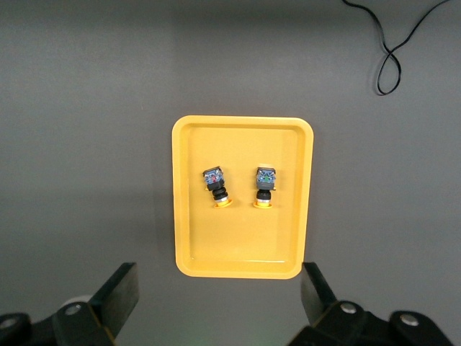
Quick check: the yellow tray wider than 630 mm? (yes/no) -> No
What's the distance to the yellow tray from the camera position, in mm? -> 595 mm
